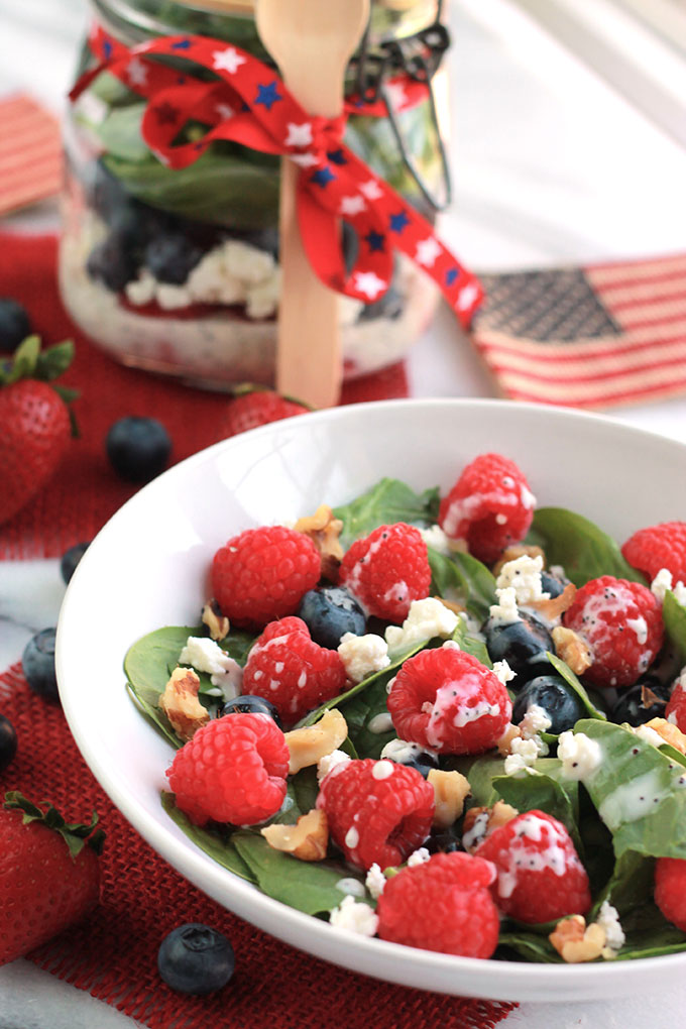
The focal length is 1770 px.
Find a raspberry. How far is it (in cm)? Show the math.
Position in the image: (231, 771)
Endpoints: (177, 805), (283, 737)
Size in the image = √((283 − 177)² + (805 − 737)²) = 126 px
Actual size ≈ 2.3 cm
Distance from the camera = focal length × actual size ÷ size in the image = 1770 × 2.3 ÷ 126 = 32.3 cm
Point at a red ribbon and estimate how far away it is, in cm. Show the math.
Position in the image: (293, 136)
Endpoints: (98, 28), (477, 303)
Size in the image = √((477 − 98)² + (303 − 28)²) = 468 px
Actual size ≈ 11.9 cm
Distance from the camera = focal length × actual size ÷ size in the image = 1770 × 11.9 ÷ 468 = 45.0 cm
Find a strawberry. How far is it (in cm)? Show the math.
Position in the image: (256, 411)
Endpoints: (221, 420), (304, 405)
Size in the image = √((304 − 221)² + (420 − 405)²) = 84 px
Actual size ≈ 2.2 cm
Distance from the camera = focal length × actual size ÷ size in the image = 1770 × 2.2 ÷ 84 = 46.4 cm
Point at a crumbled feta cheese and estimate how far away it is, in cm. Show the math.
Position in the image: (422, 624)
Endpoints: (386, 642), (451, 610)
Size in the image = √((451 − 386)² + (642 − 610)²) = 72 px
Actual size ≈ 1.5 cm
Distance from the camera = focal length × actual size ÷ size in the image = 1770 × 1.5 ÷ 72 = 36.9 cm
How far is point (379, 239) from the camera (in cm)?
46.3
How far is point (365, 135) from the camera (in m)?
0.46
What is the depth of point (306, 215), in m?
0.45
